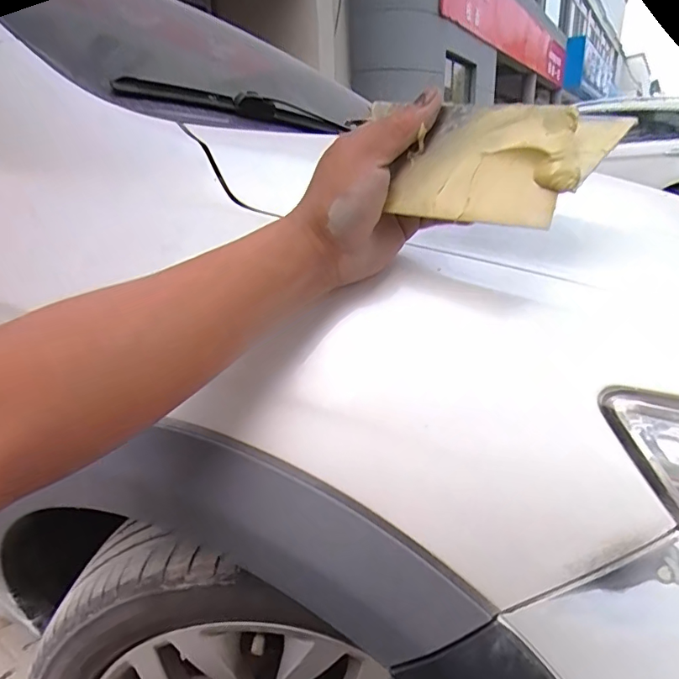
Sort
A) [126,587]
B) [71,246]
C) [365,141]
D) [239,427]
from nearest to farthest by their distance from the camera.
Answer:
[365,141]
[239,427]
[126,587]
[71,246]

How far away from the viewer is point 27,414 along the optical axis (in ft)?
0.848

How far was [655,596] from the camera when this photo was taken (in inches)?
12.47

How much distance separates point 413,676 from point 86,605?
0.363m

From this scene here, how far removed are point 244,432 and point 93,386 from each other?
0.499 ft

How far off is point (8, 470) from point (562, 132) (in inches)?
14.41

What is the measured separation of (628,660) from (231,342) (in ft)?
1.161

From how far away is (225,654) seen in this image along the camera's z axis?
1.726 ft

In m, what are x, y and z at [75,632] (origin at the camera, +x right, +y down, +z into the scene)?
(-0.285, 0.316, 0.516)

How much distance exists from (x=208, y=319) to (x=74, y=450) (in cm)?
10.9

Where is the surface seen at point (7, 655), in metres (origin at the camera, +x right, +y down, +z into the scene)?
(-0.703, 0.671, 1.014)

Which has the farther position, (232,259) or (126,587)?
(126,587)

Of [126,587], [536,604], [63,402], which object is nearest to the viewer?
[63,402]

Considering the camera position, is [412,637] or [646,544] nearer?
[646,544]

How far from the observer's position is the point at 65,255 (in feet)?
2.050

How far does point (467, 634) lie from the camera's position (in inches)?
13.79

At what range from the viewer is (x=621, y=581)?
0.318 m

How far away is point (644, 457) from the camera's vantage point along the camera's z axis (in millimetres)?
319

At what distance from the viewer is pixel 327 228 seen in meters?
0.319

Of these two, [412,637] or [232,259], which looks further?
[412,637]

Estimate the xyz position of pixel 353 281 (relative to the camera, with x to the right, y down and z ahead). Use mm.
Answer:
(11, -44, 363)

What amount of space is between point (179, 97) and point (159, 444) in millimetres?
457

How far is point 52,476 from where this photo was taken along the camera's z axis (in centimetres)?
28.9
